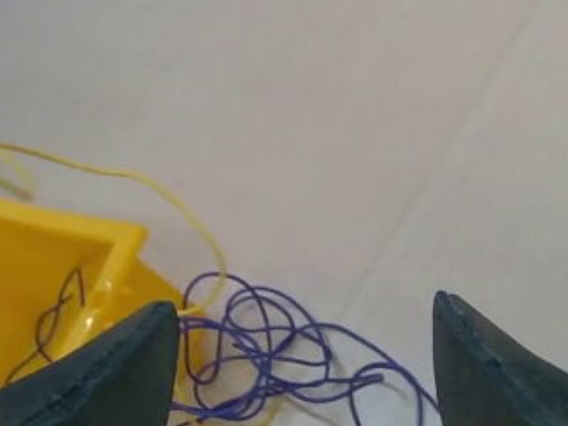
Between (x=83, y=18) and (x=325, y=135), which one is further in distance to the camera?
(x=83, y=18)

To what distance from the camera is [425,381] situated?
0.28 metres

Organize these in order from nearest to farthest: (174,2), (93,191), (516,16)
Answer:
(516,16) → (93,191) → (174,2)

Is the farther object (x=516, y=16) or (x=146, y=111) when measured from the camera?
(x=146, y=111)

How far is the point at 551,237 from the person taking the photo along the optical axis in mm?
288

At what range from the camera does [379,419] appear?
277mm

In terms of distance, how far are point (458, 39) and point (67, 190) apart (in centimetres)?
25.1

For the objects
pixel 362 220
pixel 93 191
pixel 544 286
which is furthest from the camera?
pixel 93 191

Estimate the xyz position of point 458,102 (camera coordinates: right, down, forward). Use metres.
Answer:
(0.089, -0.056, 0.348)

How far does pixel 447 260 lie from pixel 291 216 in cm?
8.7

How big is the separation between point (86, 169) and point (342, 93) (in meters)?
0.17

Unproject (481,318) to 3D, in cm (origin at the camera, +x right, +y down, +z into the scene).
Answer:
(3.6, 1.9, 12.5)

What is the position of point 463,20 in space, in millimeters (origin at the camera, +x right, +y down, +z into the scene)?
(99, -106, 378)

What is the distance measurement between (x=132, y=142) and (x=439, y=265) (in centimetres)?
22.1

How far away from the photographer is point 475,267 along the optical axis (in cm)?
29.5

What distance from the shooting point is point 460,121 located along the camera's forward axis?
0.34 m

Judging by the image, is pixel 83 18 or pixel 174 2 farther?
pixel 83 18

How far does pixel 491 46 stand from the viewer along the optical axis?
0.36 metres

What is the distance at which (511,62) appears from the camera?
348 millimetres

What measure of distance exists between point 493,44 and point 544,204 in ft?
0.34

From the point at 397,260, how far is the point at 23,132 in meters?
0.30

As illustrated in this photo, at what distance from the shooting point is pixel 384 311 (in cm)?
30.3

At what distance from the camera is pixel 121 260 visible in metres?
0.28
